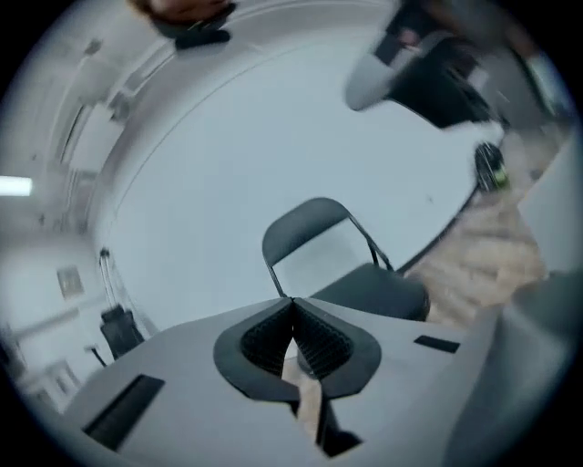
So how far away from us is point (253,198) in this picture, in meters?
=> approximately 0.821m
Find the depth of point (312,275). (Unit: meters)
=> approximately 0.818m
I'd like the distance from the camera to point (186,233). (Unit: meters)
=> approximately 0.863m
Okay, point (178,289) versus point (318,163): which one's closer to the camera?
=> point (318,163)
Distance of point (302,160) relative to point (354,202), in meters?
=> approximately 0.417m
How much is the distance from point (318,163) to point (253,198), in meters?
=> approximately 0.455m
